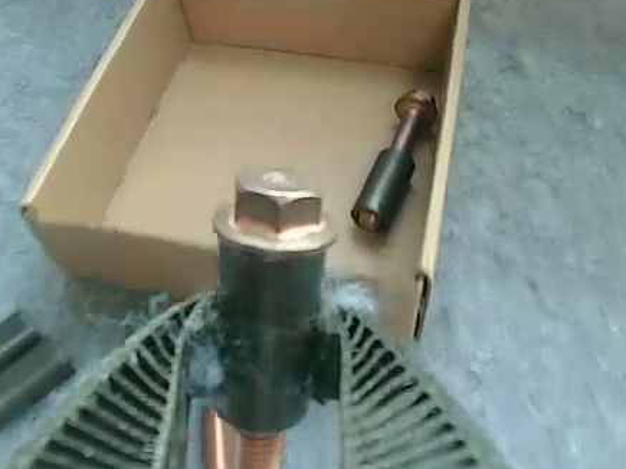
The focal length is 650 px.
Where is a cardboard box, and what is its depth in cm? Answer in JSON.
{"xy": [236, 65], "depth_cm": 34.7}
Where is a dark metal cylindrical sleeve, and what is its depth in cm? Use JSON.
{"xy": [387, 183], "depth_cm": 27.6}
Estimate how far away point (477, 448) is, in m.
0.09
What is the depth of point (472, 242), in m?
0.28
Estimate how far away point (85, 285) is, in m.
0.28
